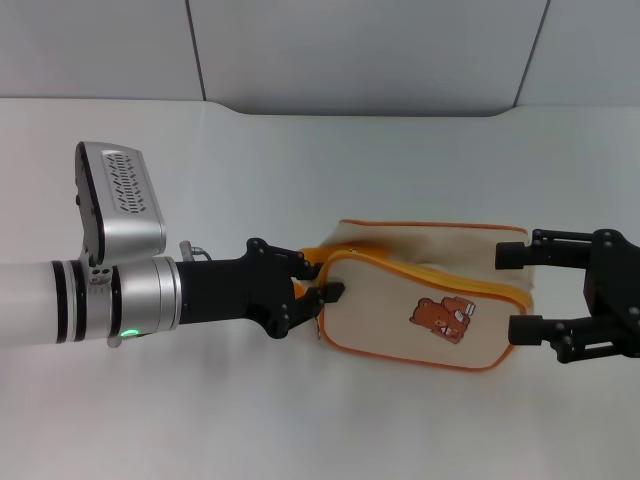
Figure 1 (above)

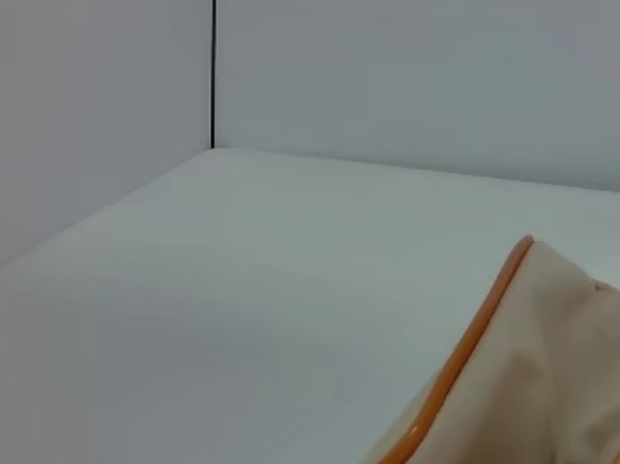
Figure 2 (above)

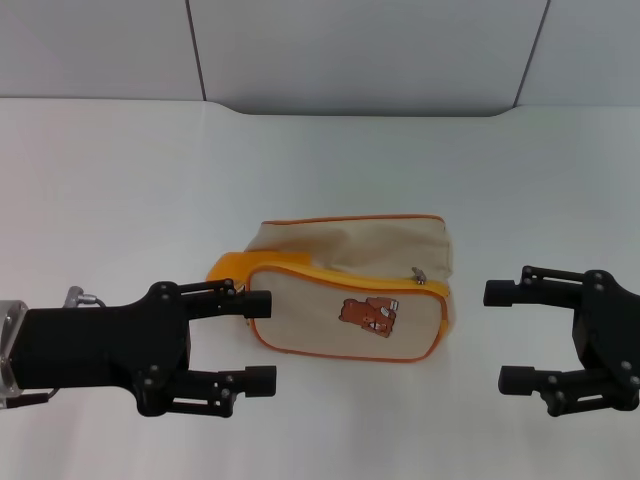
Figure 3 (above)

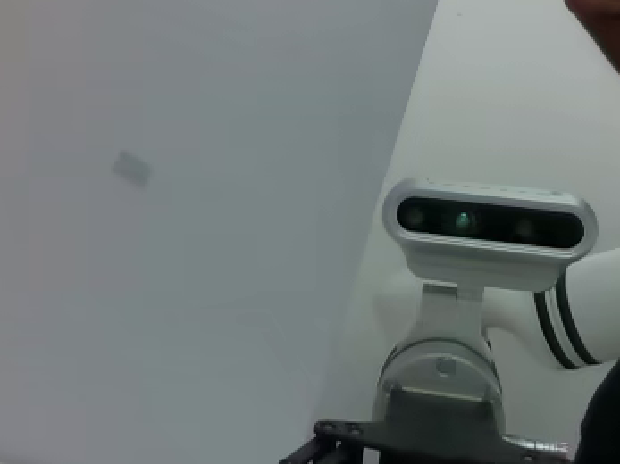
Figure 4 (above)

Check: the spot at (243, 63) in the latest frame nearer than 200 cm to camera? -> Yes
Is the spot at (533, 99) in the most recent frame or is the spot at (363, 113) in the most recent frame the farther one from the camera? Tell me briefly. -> Farther: the spot at (533, 99) in the most recent frame
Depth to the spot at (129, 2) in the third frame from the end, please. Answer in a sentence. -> It's 73.1 cm away.
